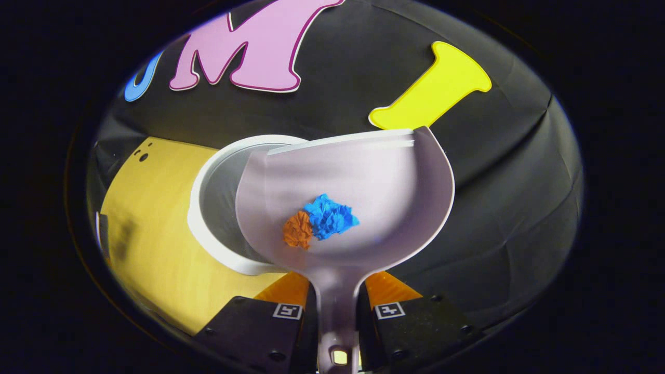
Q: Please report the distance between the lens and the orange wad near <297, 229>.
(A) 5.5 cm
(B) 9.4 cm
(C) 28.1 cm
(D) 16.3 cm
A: D
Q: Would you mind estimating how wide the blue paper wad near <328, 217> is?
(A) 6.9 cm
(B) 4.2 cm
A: B
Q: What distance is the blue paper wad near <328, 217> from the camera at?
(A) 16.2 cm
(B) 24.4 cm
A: A
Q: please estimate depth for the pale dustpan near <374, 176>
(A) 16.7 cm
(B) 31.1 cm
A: A
